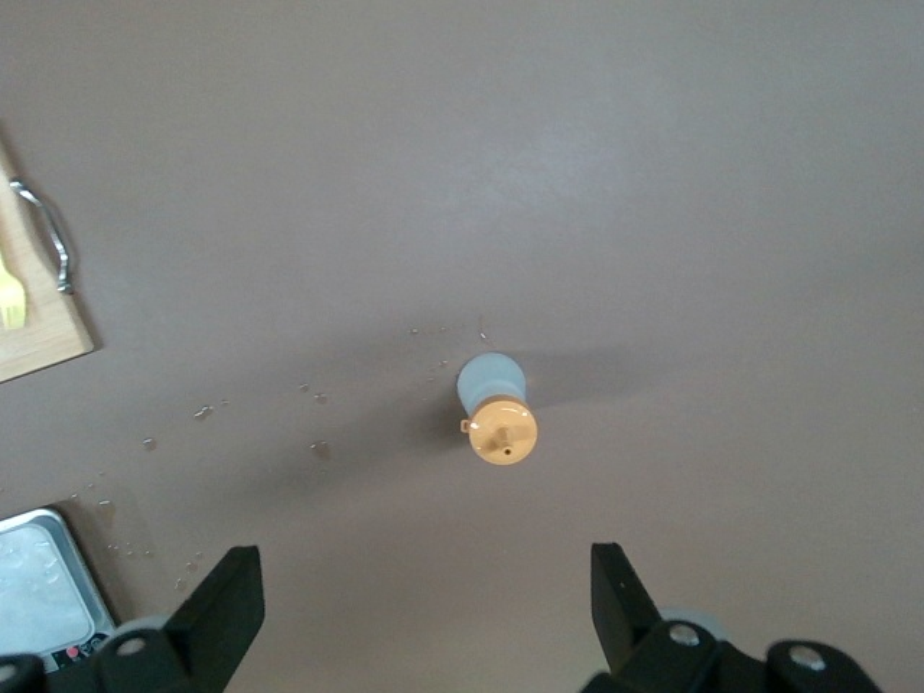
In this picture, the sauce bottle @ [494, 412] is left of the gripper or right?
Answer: Going by the photo, right.
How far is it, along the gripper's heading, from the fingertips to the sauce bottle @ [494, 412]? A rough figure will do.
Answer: 270 mm ahead.
